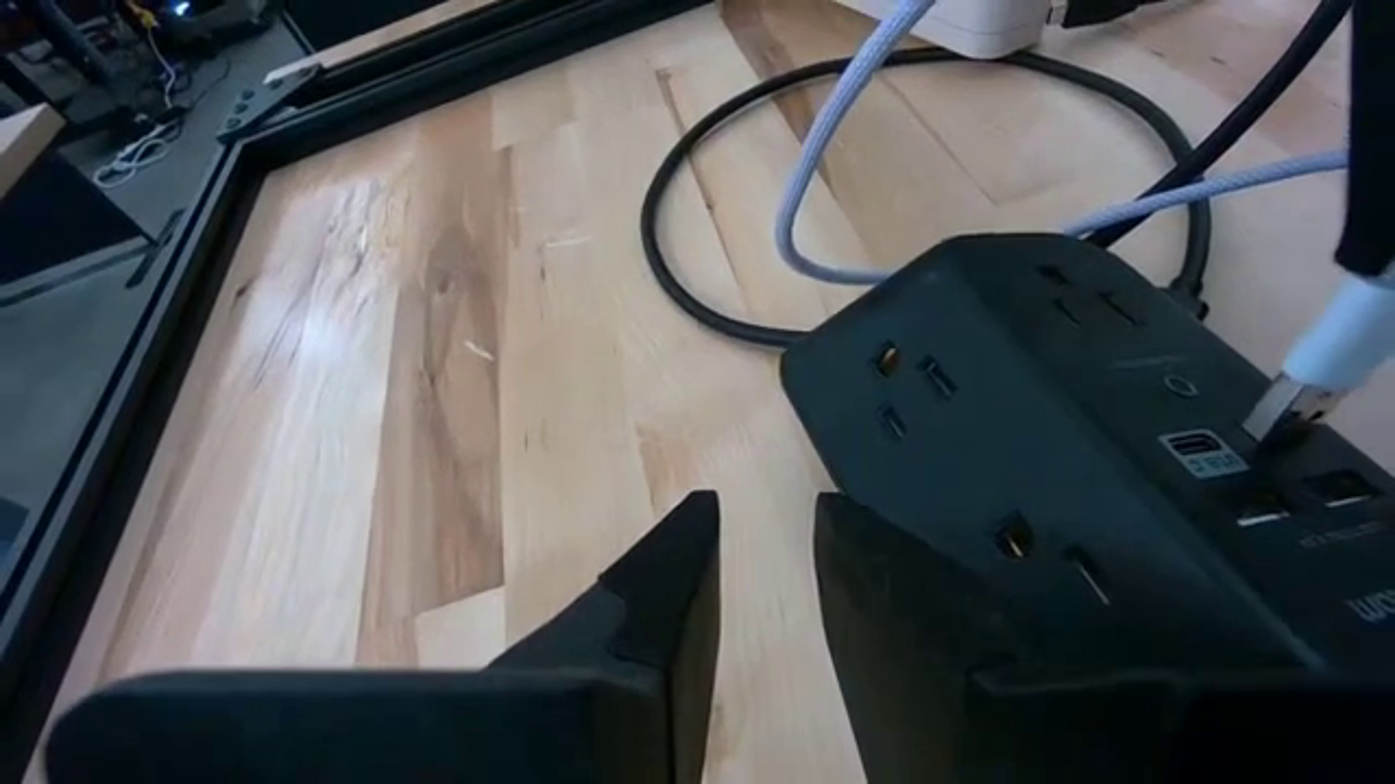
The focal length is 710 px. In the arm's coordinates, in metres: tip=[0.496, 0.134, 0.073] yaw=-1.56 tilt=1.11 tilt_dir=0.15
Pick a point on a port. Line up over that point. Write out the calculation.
Port: at (1339, 488)
Spot straight below the gripper: (837, 687)
Offset right in the image ≈ 0.086 m
Offset up in the image ≈ 0.002 m
Image right, in the arm's axes = (cos(yaw), sin(yaw)) = (cos(-1.56), sin(-1.56)) = (0.011, -1.000)
Image up, in the arm's axes = (-sin(yaw), cos(yaw)) = (1.000, 0.011)
Move = offset right * image right + offset up * image up = 0.086 * (0.011, -1.000) + 0.002 * (1.000, 0.011) = (0.003, -0.086) m
Target = tip + move = (0.496, 0.134) + (0.003, -0.086) = (0.499, 0.048) m
Distance to move = sqrt(0.003^2 + (-0.086)^2) = 0.086 m
Already lined up (within 0.02 m)? 0.086 >= 0.02, so no
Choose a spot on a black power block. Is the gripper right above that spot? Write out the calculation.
Black power block: at (1019, 399)
Spot straight below the gripper: (837, 687)
Offset right in the image ≈ 0.043 m
Offset up in the image ≈ 0.022 m
Image right, in the arm's axes = (cos(yaw), sin(yaw)) = (cos(-1.56), sin(-1.56)) = (0.011, -1.000)
Image up, in the arm's axes = (-sin(yaw), cos(yaw)) = (1.000, 0.011)
Move = offset right * image right + offset up * image up = 0.043 * (0.011, -1.000) + 0.022 * (1.000, 0.011) = (0.022, -0.043) m
Target = tip + move = (0.496, 0.134) + (0.022, -0.043) = (0.518, 0.091) m
Distance to move = sqrt(0.022^2 + (-0.043)^2) = 0.048 m
Lined up (within 0.02 m)? 0.048 >= 0.02, so no
